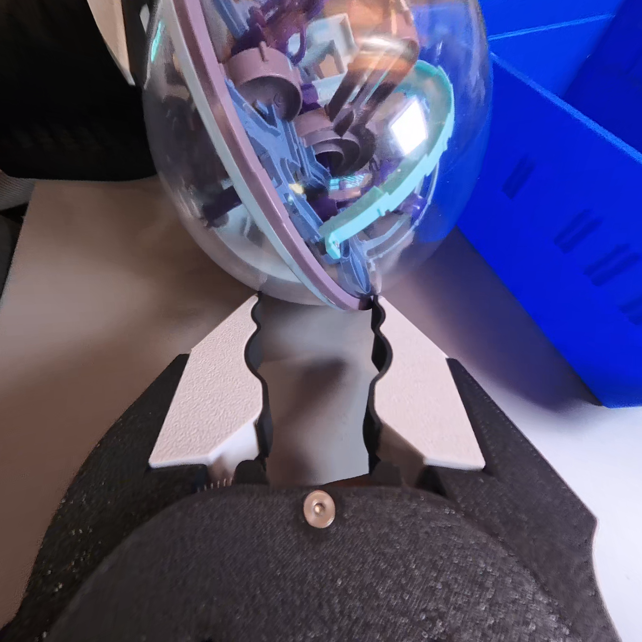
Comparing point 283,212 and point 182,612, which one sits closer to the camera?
point 182,612

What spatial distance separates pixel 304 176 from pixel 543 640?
0.360 ft

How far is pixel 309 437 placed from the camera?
15.5cm

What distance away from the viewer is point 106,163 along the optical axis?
24.8 centimetres

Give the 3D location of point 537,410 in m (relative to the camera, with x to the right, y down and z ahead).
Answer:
(0.129, 0.053, 0.161)

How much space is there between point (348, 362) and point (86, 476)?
5.35 inches

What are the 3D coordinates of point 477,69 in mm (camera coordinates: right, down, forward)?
(53, -86, 92)

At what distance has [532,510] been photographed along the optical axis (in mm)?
53

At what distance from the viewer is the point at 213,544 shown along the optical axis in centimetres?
4.5

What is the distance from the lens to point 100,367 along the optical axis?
175mm

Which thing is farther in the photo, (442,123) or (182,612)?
(442,123)

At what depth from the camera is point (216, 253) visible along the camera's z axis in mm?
112

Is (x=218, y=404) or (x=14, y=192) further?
(x=14, y=192)

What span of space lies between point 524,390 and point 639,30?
1.052 feet

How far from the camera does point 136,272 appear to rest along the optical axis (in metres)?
0.209

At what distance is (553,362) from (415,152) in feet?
0.550

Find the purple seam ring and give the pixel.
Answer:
(260, 174)

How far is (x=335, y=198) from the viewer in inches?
3.58
